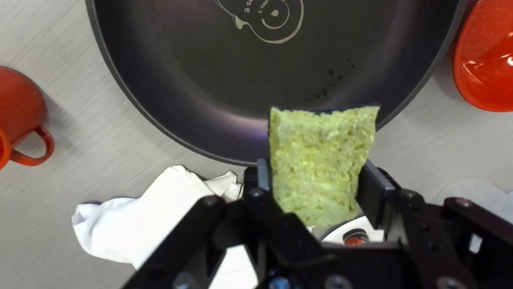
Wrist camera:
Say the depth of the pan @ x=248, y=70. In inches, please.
12.8 in

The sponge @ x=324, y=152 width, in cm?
4.6 cm

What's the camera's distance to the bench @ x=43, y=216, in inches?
17.2 in

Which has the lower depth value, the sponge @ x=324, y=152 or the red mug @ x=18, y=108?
the sponge

